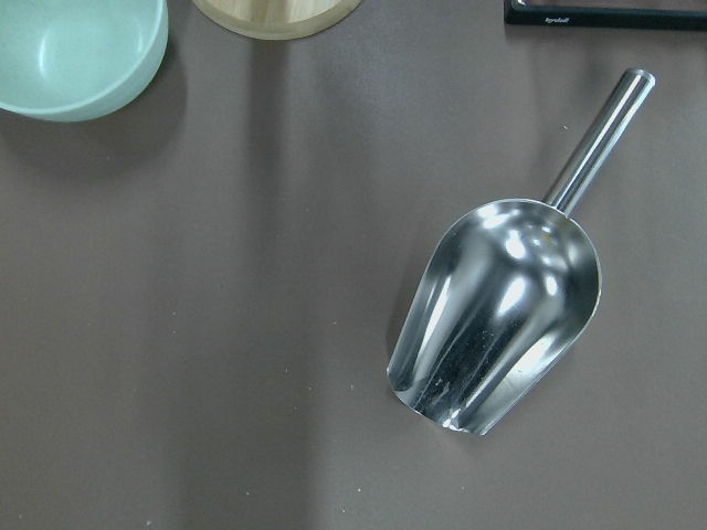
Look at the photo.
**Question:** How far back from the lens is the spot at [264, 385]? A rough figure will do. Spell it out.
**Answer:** Thirty-three centimetres

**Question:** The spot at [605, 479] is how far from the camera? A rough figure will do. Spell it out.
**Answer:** Thirty-two centimetres

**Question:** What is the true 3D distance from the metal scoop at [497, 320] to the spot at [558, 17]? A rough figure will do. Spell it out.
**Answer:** Twenty-one centimetres

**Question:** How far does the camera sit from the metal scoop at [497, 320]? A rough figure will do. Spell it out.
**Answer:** Thirty-one centimetres

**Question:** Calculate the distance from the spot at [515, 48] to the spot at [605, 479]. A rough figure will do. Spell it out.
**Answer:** Twenty-nine centimetres

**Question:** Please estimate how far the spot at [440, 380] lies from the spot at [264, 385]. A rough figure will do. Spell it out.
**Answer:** Eleven centimetres

